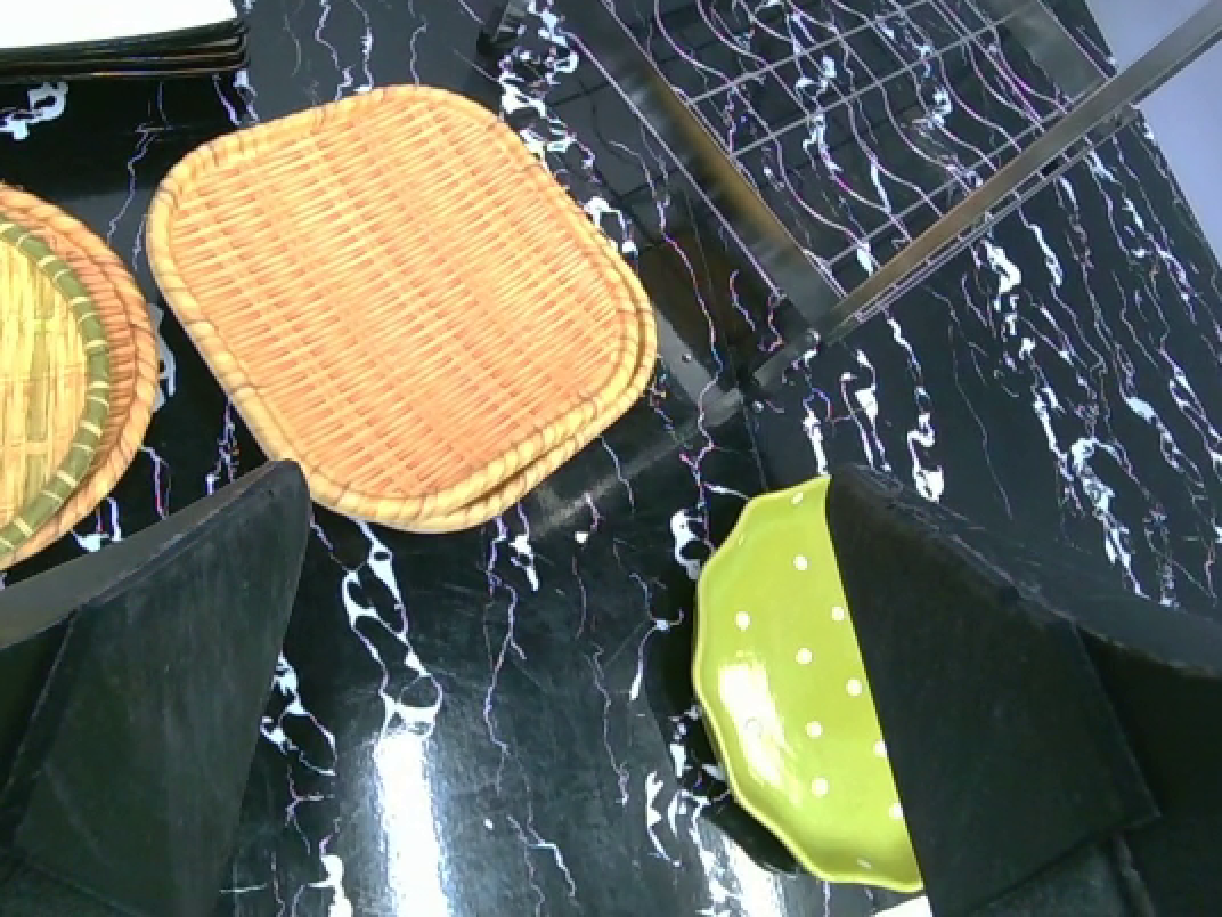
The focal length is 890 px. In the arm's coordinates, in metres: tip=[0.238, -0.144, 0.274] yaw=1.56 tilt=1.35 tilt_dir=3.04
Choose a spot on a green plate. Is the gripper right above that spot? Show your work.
Green plate: pixel (778, 671)
Going straight down, the gripper lands at: (349, 688)
Offset right in the picture ~ 0.203 m
Offset up in the picture ~ 0.017 m
Picture right, in the arm's axes = (cos(yaw), sin(yaw)) = (cos(1.56), sin(1.56)) = (0.011, 1.000)
Picture up, in the arm's axes = (-sin(yaw), cos(yaw)) = (-1.000, 0.011)
Move = offset right * picture right + offset up * picture up = 0.203 * (0.011, 1.000) + 0.017 * (-1.000, 0.011) = (-0.015, 0.203) m
New position = tip + move = (0.238, -0.144) + (-0.015, 0.203) = (0.223, 0.059) m
Distance to move = sqrt((-0.015)**2 + 0.203**2) = 0.204 m
Lined up (within 0.02 m)? 0.204 >= 0.02, so no
